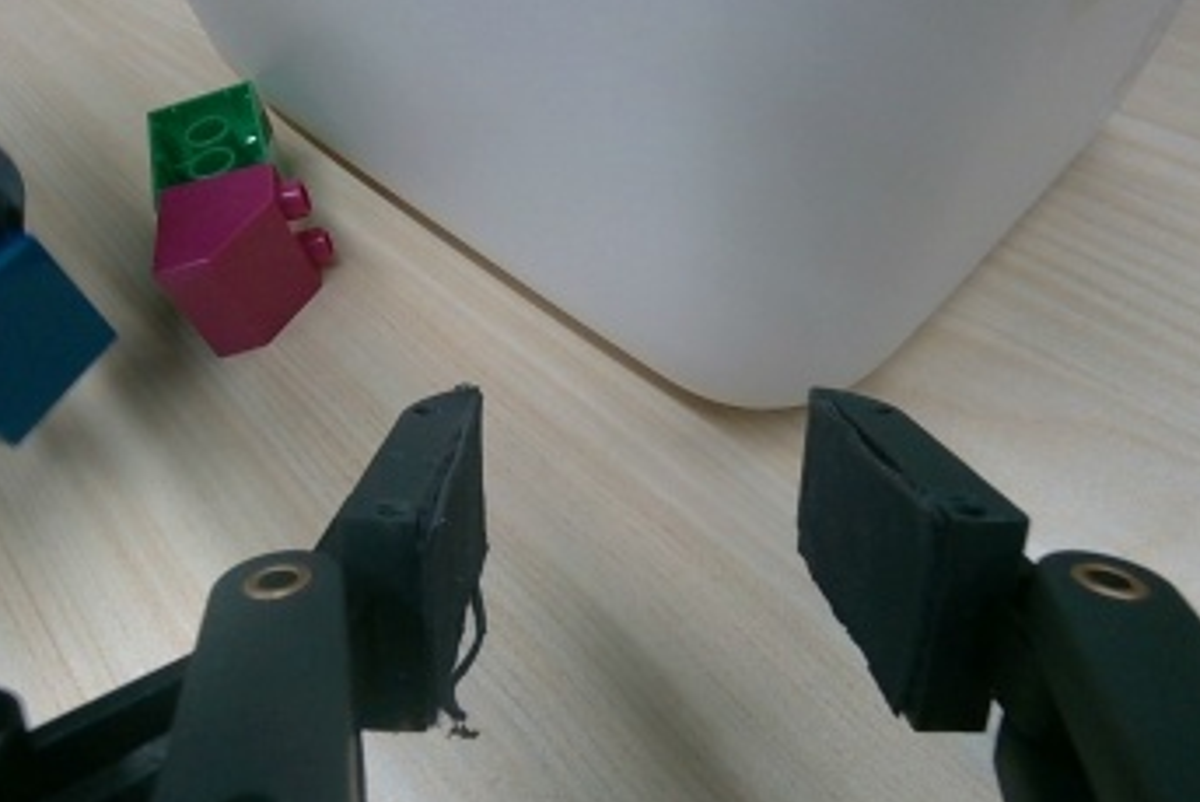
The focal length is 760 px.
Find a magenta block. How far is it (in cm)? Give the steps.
Position in the image: (239, 264)
Edge pixels: (176, 300), (307, 189)
Span in pixels = √((307 − 176)² + (300 − 189)²) = 172 px
Physical span ≈ 4.1 cm
Depth = focal length × physical span ÷ span in pixels = 760 × 4.1 ÷ 172 = 18.1 cm
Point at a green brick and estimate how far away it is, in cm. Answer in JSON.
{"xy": [211, 127], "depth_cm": 22.2}
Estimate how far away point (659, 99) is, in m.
0.103
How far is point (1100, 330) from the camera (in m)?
0.173
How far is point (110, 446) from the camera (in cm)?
18.5
